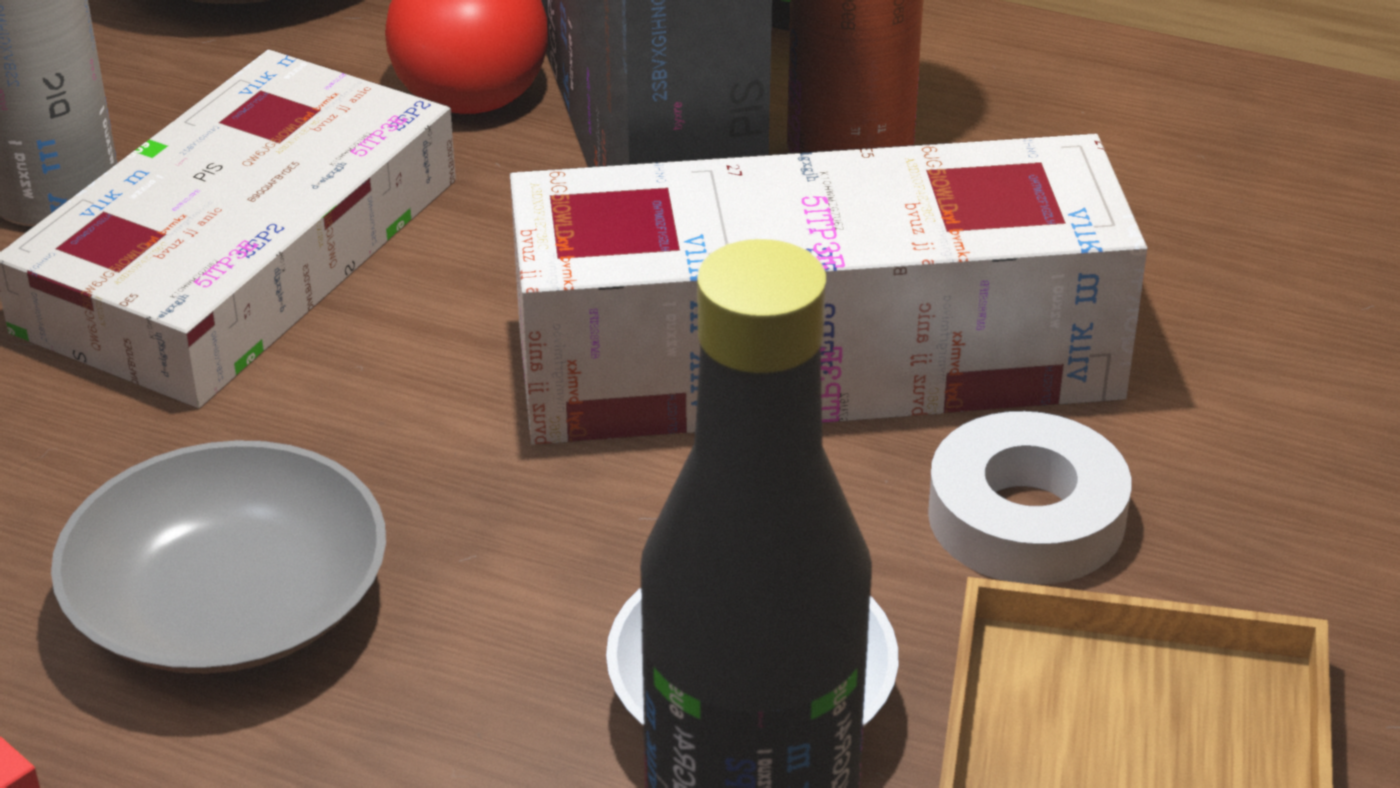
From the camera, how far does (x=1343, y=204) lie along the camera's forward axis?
3.278ft

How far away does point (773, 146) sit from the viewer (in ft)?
3.386

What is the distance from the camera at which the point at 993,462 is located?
0.853 meters

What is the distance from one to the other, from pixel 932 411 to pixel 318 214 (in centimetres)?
24.4

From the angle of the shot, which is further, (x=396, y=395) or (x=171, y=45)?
(x=171, y=45)

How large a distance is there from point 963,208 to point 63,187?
0.359 m

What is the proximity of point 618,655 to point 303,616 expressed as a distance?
0.368 ft

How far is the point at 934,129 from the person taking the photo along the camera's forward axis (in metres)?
1.042

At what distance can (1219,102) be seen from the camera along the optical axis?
1058mm

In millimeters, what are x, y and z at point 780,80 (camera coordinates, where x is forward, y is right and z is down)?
(1072, 35, -137)

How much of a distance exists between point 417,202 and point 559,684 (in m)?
0.271

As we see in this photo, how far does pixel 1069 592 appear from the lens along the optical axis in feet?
2.623

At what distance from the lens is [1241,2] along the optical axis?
1176 mm

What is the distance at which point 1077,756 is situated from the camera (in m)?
0.764

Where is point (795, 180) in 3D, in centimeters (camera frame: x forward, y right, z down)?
(88.9, 3.5, -7.7)

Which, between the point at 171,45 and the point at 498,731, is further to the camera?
the point at 171,45

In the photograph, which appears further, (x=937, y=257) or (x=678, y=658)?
(x=937, y=257)

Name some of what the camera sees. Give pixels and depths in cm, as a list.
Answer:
- bowl [219, 556]: 83.3 cm
